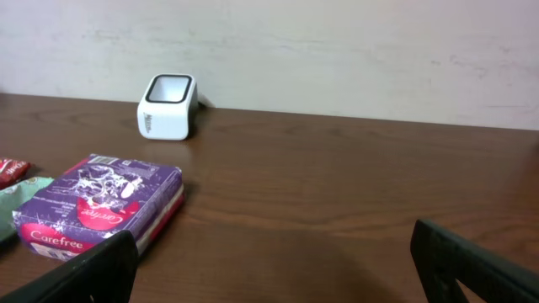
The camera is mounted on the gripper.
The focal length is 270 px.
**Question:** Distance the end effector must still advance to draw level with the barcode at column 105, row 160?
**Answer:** Still 213 mm.

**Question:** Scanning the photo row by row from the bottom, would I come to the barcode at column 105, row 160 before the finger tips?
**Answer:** No.

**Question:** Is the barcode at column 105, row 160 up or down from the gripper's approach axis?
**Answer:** Go down.

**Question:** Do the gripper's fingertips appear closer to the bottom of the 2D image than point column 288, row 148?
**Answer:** Yes.

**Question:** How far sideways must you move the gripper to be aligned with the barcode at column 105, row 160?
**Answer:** 192 mm left or so.

